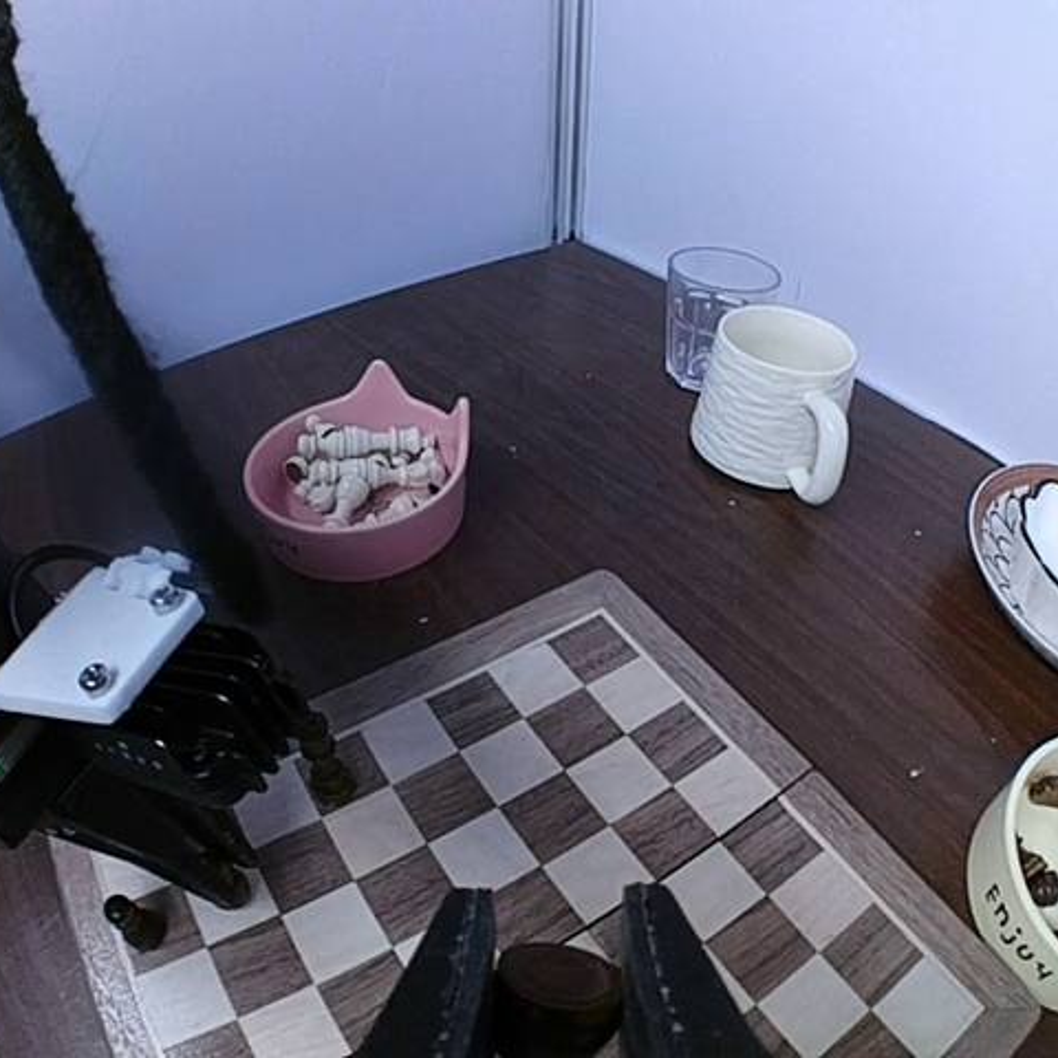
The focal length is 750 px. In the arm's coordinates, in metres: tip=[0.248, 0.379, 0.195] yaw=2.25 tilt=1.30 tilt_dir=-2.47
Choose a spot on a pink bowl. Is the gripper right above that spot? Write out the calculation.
Pink bowl: pixel (263, 468)
Where the gripper would land: below the picture
Gap right in the picture ≈ -0.162 m
Gap up in the picture ≈ 0.302 m
Picture right, in the arm's axes = (cos(yaw), sin(yaw)) = (cos(2.25), sin(2.25)) = (-0.628, 0.778)
Picture up, in the arm's axes = (-sin(yaw), cos(yaw)) = (-0.778, -0.628)
Move = gap right × picture right + gap up × picture up = -0.162 × (-0.628, 0.778) + 0.302 × (-0.778, -0.628) = (-0.133, -0.316) m
Target = tip + move = (0.248, 0.379) + (-0.133, -0.316) = (0.115, 0.063) m
Distance to move = √((-0.133)² + (-0.316)²) = 0.343 m
Lined up (within 0.02 m)? 0.343 ≥ 0.02, so no
